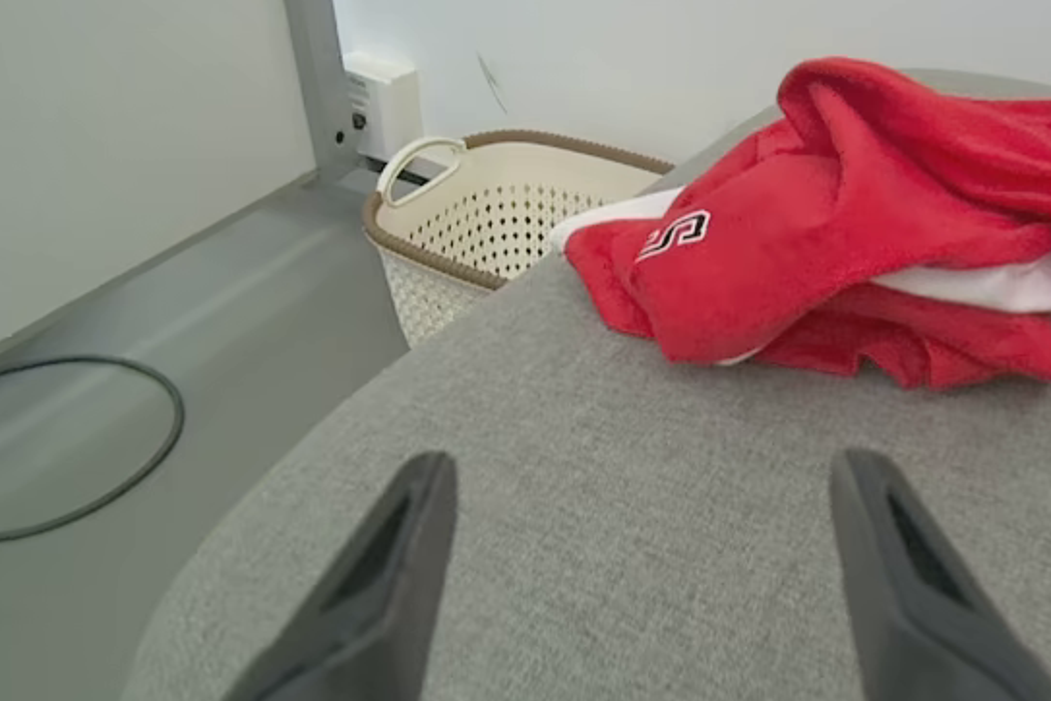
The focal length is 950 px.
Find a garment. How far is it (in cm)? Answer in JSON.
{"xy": [941, 223], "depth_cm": 22.1}
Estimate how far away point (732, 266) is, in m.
0.235
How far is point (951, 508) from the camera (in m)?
0.225
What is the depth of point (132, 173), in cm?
71.7
